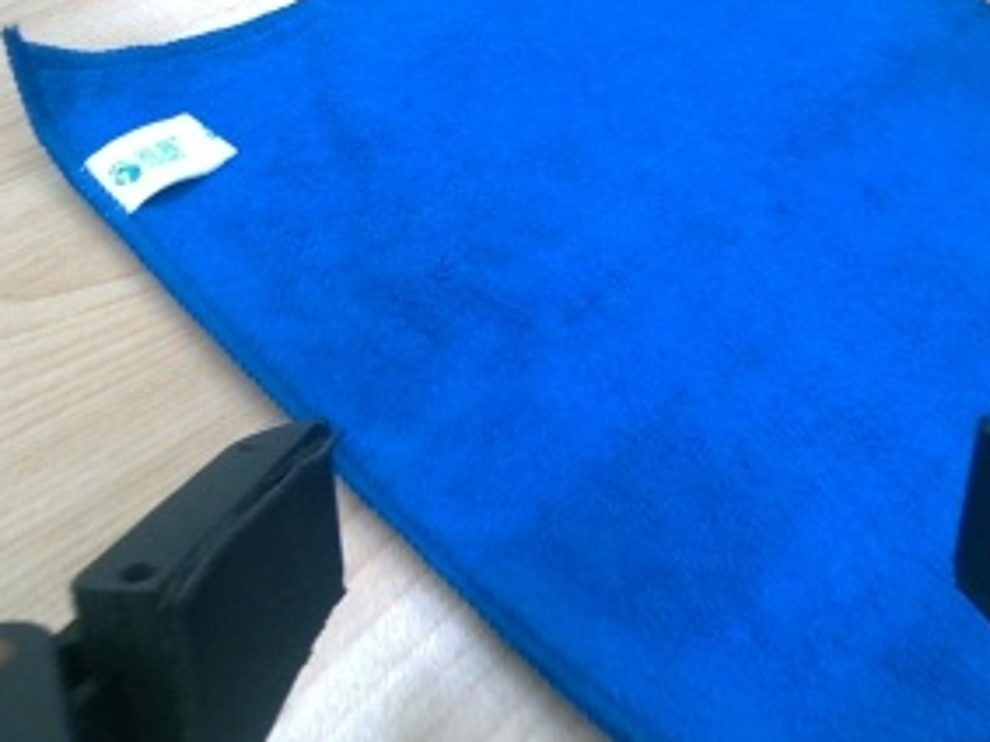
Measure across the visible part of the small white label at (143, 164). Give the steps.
Real size ≈ 3.3 cm
Endpoints: (103, 185), (209, 132)
Size in the image = √((209 − 103)² + (185 − 132)²) = 119 px
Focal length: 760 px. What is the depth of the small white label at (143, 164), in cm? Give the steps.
Depth = focal length × real size ÷ size in the image = 760 × 3.3 ÷ 119 = 21.1 cm
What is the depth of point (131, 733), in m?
0.065
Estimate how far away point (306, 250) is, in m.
0.199
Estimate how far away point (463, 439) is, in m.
0.176
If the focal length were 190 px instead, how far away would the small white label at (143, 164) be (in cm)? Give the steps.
Depth = focal length × real size ÷ size in the image = 190 × 3.3 ÷ 119 = 5.3 cm
